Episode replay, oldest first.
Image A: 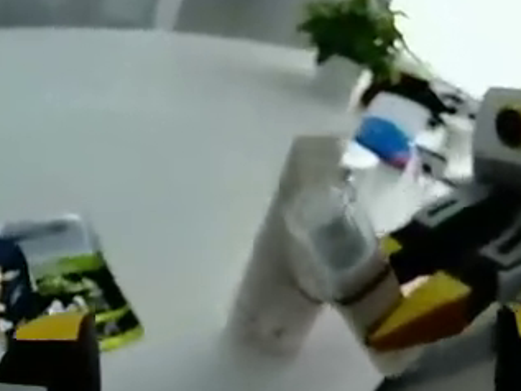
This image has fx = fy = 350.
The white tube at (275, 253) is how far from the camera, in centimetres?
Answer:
Somewhere near 22.6 cm.
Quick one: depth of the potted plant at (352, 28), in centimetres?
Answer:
The camera is 91.4 cm from the potted plant at (352, 28).
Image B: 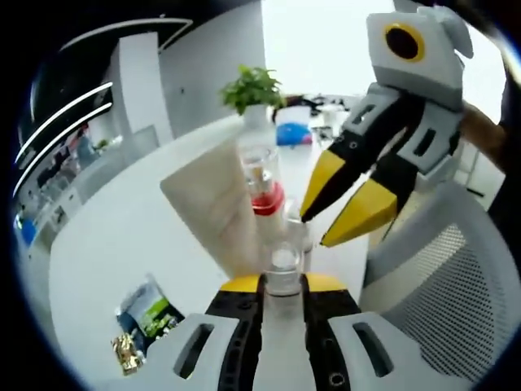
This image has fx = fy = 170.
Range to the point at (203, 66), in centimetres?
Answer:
189.6 cm.
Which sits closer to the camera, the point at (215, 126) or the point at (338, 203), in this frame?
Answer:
The point at (338, 203), I think.
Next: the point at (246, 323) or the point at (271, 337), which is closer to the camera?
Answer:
The point at (246, 323) is nearer the lens.
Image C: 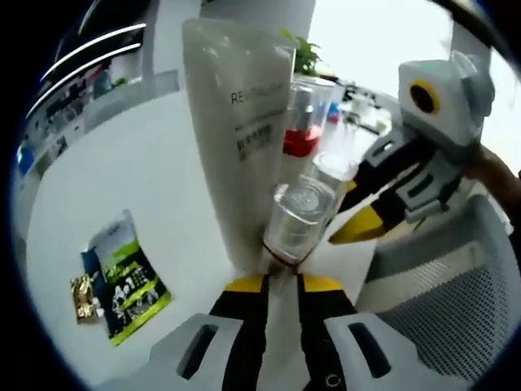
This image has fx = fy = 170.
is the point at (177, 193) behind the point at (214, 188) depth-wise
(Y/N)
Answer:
Y
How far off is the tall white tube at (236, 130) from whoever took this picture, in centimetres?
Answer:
Somewhere near 5.4 cm.
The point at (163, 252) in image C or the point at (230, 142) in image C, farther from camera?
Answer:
The point at (163, 252) in image C lies farther out.
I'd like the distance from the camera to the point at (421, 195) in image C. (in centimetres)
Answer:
9.3 cm from the camera.
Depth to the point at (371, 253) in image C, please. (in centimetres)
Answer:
The point at (371, 253) in image C sits about 19.7 cm away.
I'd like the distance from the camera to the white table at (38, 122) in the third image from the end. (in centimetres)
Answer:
Somewhere near 44.1 cm.
